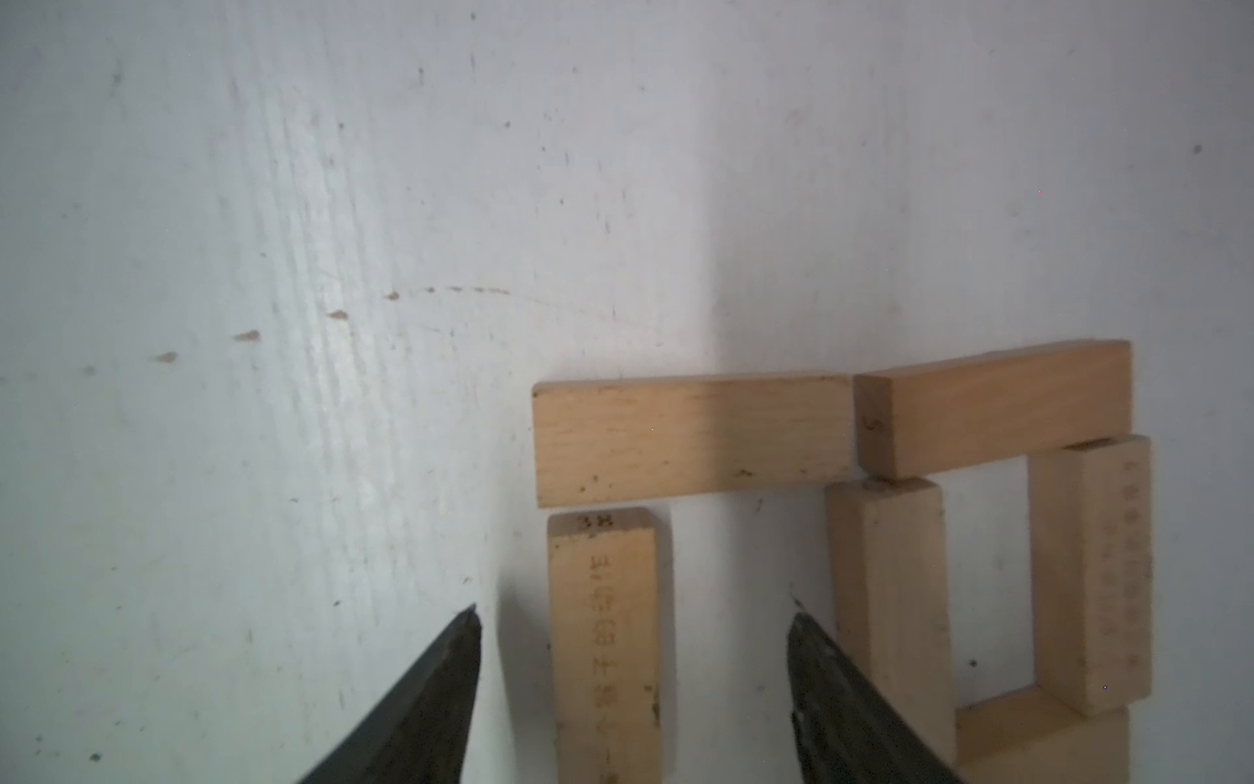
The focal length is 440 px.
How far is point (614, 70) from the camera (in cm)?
10.6
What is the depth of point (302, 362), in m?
0.098
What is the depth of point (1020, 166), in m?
0.126
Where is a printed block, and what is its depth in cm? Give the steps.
Position in the image: (603, 645)
Edges: (551, 651), (660, 647)
Apparent span = √((660 − 551)² + (651 − 647)²) = 109 px
Physical span ≈ 2.5 cm
Distance from the camera = focal length × physical span ÷ apparent span = 440 × 2.5 ÷ 109 = 10.1 cm
